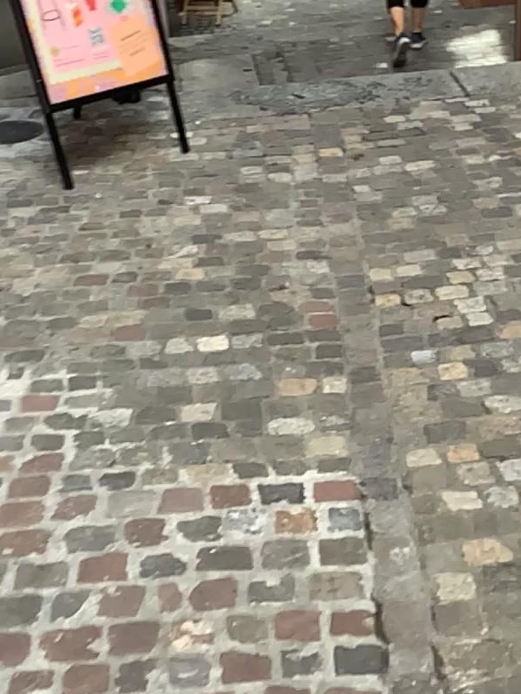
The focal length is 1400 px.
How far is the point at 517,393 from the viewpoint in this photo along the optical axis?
129 inches

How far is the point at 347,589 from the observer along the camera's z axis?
265 cm

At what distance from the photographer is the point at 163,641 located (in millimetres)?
2538

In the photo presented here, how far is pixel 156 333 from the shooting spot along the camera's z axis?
3724 mm

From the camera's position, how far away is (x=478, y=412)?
3218 mm

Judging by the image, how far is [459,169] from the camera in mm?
4826

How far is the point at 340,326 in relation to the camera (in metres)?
3.70

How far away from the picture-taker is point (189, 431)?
127 inches

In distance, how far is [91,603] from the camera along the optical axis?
8.71 feet
